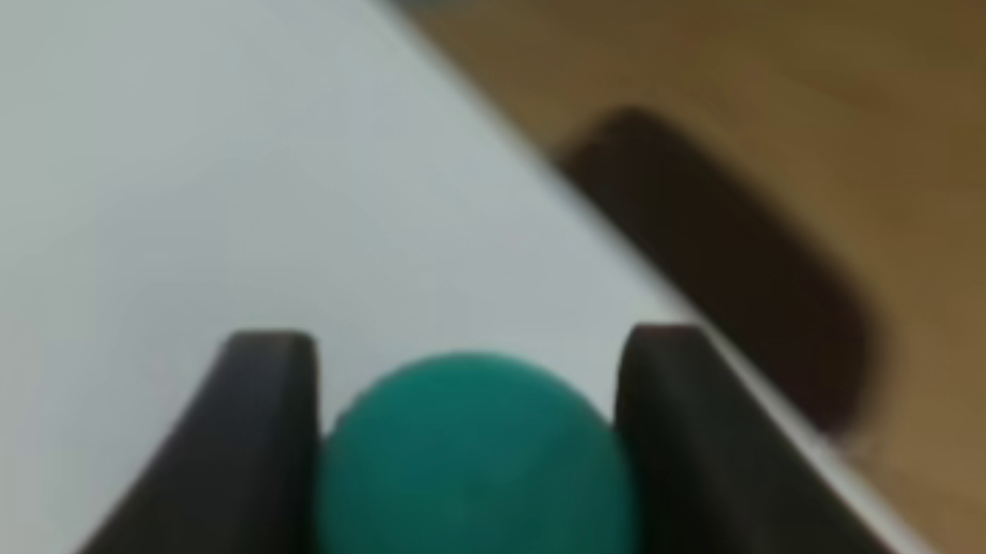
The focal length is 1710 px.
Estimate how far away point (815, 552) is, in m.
0.090
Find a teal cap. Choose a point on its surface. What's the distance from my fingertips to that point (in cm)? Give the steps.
Where the fingertips would meet: at (469, 452), depth ≈ 12.4 cm
Teal cap: at (478, 518), depth ≈ 10.2 cm
Ahead = object depth - fingertip depth = 10.2 - 12.4 = -2.2 cm
Right of the fingertips ≈ 0.0 cm
Down from the fingertips ≈ -0.1 cm
Distance = sqrt(ahead^2 + right^2 + down^2) = sqrt((-2.2)^2 + 0.0^2 + (-0.1)^2) = 2.2 cm
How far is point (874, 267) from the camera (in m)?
2.439
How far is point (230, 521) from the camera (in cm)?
9.3
